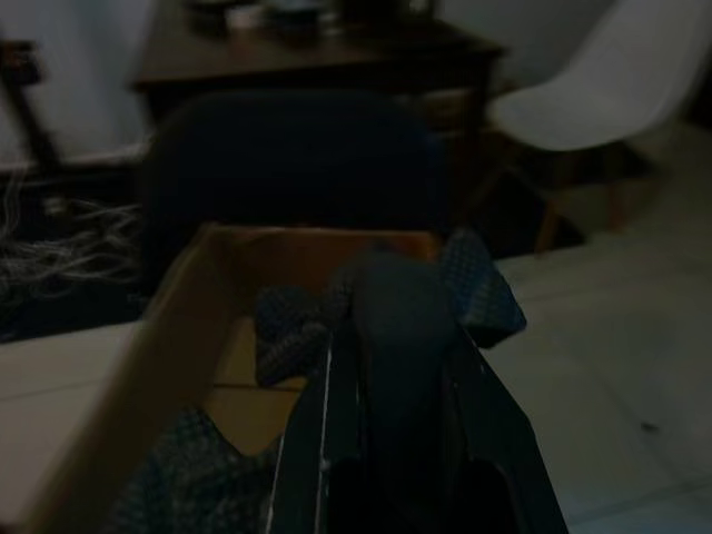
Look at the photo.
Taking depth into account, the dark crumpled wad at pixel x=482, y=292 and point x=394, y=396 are 3.9 cm apart.
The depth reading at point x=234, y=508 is 8.4 cm.
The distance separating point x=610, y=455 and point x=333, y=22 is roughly 109.2 cm.
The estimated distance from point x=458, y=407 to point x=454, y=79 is 88.4 cm.
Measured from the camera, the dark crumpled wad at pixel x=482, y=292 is 10.5 cm away.
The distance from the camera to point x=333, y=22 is 101.6 cm.
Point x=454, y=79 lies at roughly 85.4 cm from the camera.
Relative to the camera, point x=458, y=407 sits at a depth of 6.9 cm.
